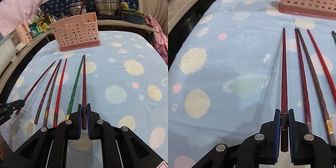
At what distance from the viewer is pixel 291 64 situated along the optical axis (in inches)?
7.91

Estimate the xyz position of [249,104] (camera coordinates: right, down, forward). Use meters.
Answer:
(-0.004, 0.028, 0.177)

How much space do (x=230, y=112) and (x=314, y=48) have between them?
190 mm

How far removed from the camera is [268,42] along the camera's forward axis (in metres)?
0.23

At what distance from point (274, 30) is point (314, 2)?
13.5cm

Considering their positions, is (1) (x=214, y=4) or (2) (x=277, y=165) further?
(1) (x=214, y=4)

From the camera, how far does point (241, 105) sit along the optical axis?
0.18 metres

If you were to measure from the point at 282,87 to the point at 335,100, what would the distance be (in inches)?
3.39

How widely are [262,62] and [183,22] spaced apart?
0.44 metres

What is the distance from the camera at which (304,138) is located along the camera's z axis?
6.9 cm

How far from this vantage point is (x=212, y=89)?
0.19 metres

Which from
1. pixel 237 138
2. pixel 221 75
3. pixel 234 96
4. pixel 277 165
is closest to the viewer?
pixel 277 165

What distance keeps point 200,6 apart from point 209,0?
0.206 feet

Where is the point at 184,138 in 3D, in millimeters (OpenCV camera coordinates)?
(-108, 80, 160)

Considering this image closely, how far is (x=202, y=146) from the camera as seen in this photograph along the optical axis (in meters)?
0.15

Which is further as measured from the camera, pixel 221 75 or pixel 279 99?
pixel 221 75

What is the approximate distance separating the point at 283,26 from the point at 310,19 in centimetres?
8.2

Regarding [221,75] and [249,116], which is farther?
[221,75]

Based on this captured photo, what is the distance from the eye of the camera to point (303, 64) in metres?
0.20

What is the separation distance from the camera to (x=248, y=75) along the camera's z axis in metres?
0.20

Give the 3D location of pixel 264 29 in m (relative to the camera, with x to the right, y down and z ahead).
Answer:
(0.023, -0.115, 0.251)

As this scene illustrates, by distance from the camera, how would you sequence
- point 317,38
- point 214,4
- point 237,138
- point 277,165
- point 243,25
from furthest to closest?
point 214,4 → point 243,25 → point 317,38 → point 237,138 → point 277,165

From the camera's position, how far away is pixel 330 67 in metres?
0.19
